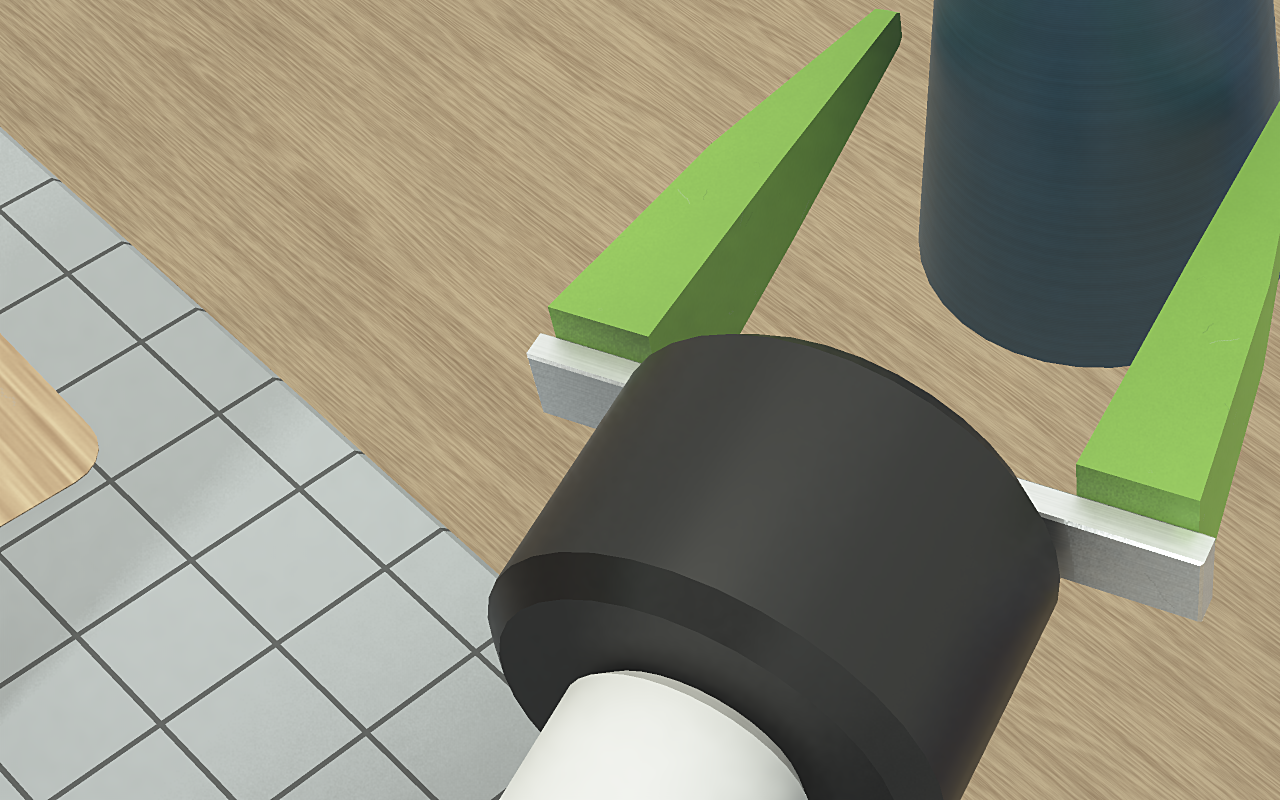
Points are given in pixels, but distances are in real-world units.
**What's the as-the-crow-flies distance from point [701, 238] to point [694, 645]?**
10.0 centimetres

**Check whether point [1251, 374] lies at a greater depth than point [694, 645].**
Yep

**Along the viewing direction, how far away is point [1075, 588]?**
131.8 centimetres

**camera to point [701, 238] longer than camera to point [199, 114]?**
Nope

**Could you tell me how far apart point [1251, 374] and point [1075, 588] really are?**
95.0 centimetres

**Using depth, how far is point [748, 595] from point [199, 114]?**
127.9 centimetres

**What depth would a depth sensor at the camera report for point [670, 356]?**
36.7 centimetres

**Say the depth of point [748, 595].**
32.7 centimetres

